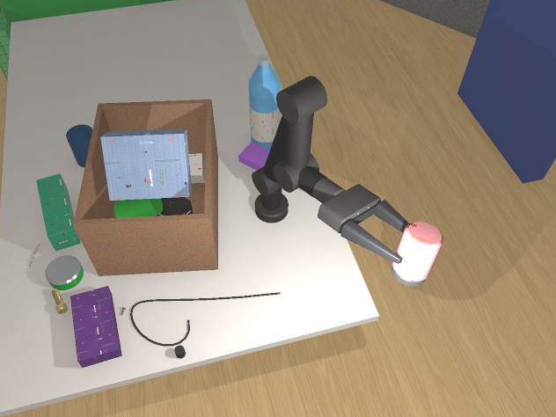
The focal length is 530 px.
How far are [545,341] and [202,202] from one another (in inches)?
57.71

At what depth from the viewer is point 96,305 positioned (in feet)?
4.108

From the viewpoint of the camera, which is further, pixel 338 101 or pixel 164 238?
pixel 338 101

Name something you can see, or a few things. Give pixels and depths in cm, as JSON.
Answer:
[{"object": "bolt", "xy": [59, 302], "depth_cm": 127.9}, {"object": "bottle", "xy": [264, 103], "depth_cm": 146.6}, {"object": "box", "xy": [57, 212], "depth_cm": 138.6}]

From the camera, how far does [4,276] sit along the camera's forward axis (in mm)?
1343

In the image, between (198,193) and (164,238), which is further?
(198,193)

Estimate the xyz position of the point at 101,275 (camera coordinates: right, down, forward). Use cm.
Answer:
(-44.5, 17.0, 134.6)

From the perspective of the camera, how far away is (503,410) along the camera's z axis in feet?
6.213

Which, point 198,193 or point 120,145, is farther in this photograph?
point 198,193

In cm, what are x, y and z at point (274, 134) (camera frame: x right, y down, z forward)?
(-1.2, -22.0, 157.1)

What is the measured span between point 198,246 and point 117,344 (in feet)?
0.929

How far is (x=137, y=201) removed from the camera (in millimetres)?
1331

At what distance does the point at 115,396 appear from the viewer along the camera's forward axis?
75.32 inches

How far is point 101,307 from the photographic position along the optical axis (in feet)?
4.100

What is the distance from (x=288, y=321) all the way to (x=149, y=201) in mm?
454

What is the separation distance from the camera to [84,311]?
48.91 inches

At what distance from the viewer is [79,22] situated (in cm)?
202.4

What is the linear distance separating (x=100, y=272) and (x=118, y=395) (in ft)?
2.580
